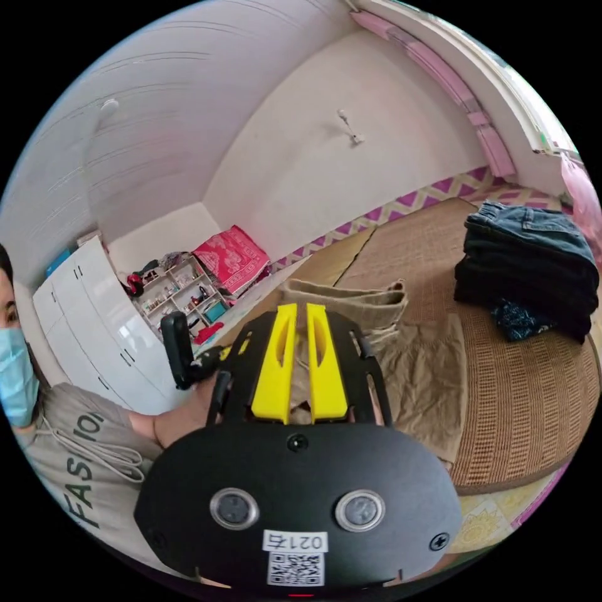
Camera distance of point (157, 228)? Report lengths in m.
approximately 3.881 m
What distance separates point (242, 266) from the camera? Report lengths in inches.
approximately 175.3 in
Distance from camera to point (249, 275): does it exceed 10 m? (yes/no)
no
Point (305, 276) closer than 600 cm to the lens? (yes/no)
yes
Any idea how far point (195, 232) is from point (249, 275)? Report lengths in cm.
approximately 236.7 cm
